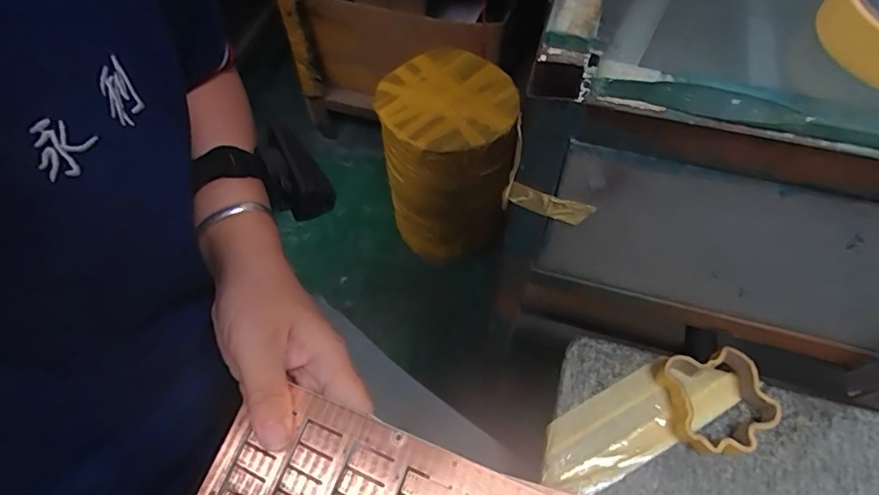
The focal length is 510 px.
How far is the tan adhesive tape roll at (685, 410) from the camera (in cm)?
37.5
